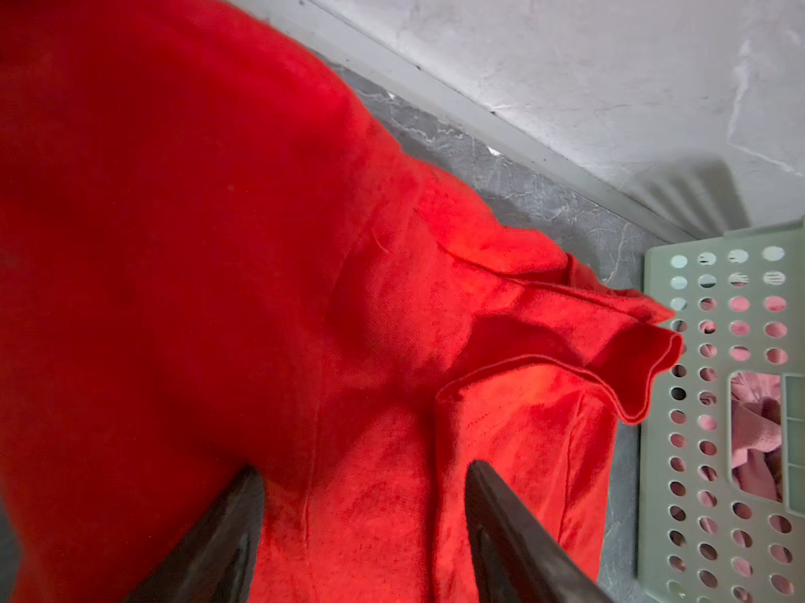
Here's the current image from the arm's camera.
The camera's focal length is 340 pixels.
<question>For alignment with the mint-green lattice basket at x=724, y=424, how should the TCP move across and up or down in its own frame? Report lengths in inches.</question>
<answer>It's 9.1 in to the right and 3.2 in down.</answer>
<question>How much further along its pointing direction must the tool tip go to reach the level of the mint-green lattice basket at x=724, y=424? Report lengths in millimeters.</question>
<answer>I'd say 95 mm.</answer>
